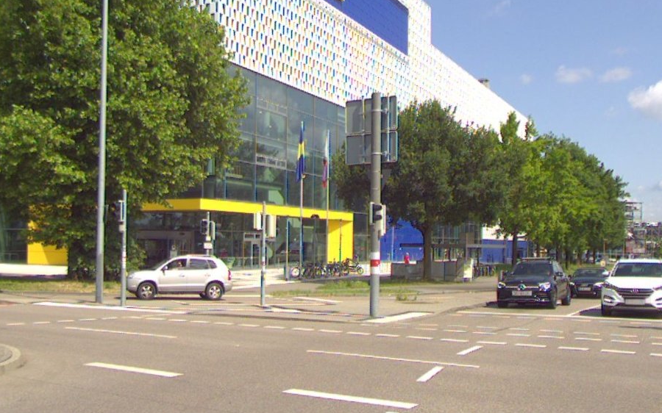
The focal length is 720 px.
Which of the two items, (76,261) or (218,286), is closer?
(218,286)

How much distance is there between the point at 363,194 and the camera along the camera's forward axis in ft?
141

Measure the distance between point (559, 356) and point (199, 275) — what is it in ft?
61.5

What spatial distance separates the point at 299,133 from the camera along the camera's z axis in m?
48.8

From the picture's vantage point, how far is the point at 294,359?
9896mm

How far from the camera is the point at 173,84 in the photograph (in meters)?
33.0

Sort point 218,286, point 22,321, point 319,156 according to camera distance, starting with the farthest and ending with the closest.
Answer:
point 319,156, point 218,286, point 22,321

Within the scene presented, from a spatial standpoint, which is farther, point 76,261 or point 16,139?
point 76,261

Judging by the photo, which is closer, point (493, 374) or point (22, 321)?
point (493, 374)

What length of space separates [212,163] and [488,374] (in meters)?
29.0

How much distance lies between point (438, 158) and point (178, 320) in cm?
2736

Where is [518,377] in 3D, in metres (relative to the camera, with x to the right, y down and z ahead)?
(2.29, 2.03, 9.12)

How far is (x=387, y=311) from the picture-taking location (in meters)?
20.2

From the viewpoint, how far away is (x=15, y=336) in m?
11.6

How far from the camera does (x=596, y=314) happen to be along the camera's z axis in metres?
20.0

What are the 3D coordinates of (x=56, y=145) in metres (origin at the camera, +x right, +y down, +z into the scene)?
(-12.23, -2.64, 31.27)

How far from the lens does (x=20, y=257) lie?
6071cm

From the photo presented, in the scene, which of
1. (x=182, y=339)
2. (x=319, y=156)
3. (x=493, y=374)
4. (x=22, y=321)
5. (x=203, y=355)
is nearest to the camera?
(x=493, y=374)

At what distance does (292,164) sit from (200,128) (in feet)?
41.4

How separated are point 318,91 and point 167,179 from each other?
33715 mm

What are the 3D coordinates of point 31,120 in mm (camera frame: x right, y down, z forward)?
(-12488, -3437, 29292)

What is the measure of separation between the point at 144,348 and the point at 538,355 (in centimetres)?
592

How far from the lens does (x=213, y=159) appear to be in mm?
37296
